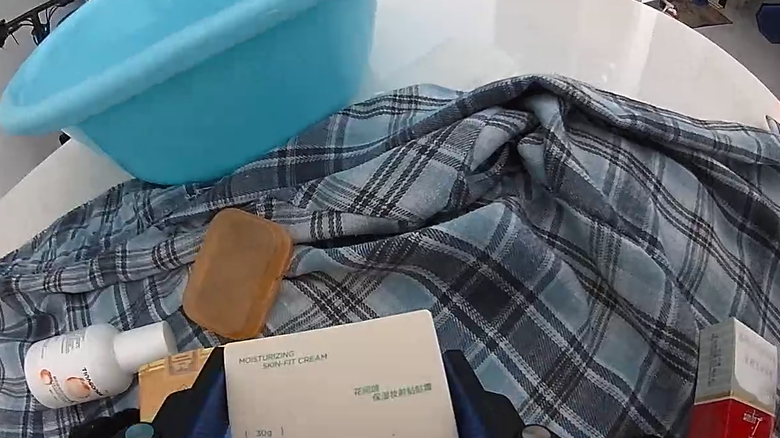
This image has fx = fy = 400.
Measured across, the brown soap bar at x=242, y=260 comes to 0.042 meters.
